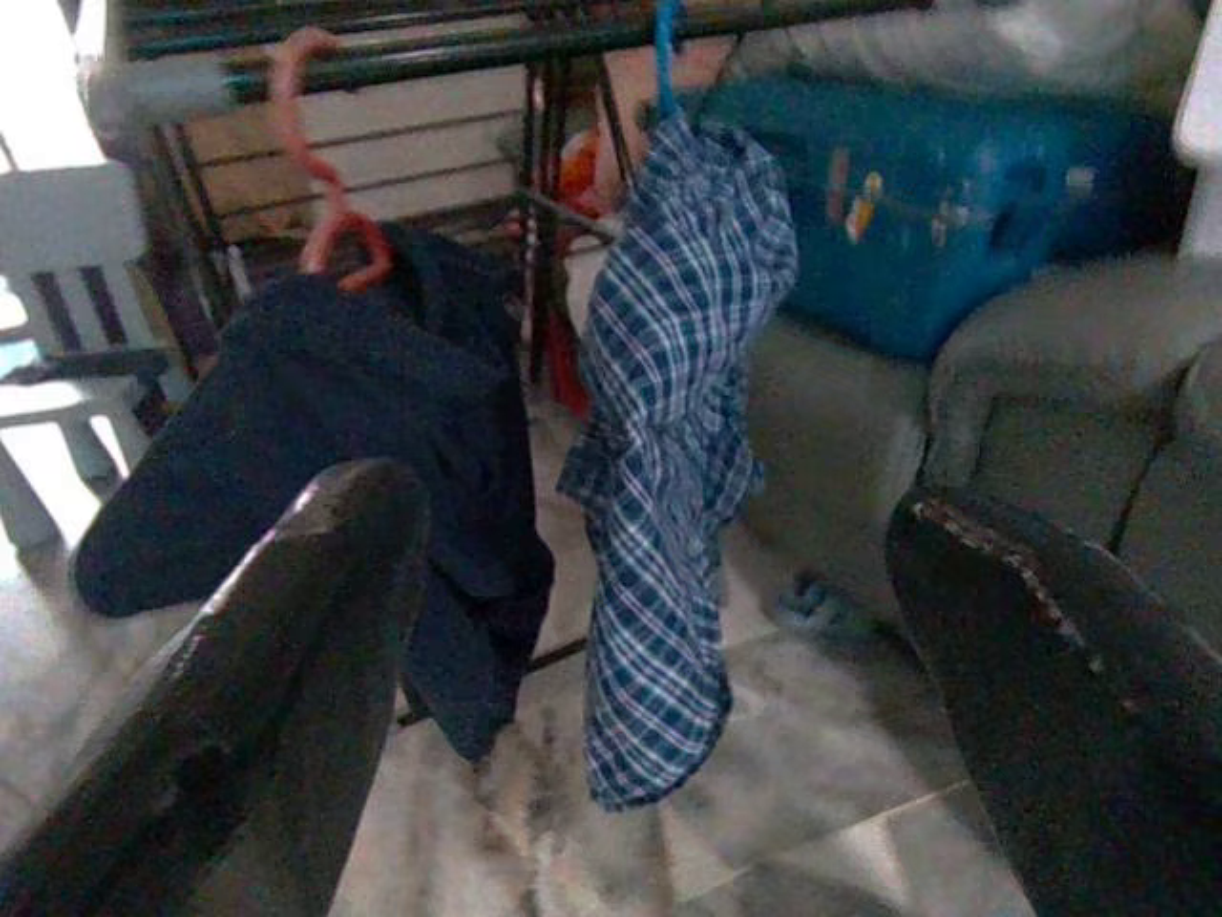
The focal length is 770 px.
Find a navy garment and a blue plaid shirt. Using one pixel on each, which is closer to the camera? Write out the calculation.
Navy garment: at (361, 421), depth ≈ 36.6 cm
Blue plaid shirt: at (669, 440), depth ≈ 44.2 cm
Compare the depths: 36.6 < 44.2
Closer to the camera: navy garment
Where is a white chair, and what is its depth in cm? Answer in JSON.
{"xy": [75, 304], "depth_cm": 131.5}
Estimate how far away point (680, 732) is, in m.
0.452
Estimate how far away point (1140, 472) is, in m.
0.627
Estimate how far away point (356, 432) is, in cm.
36.5
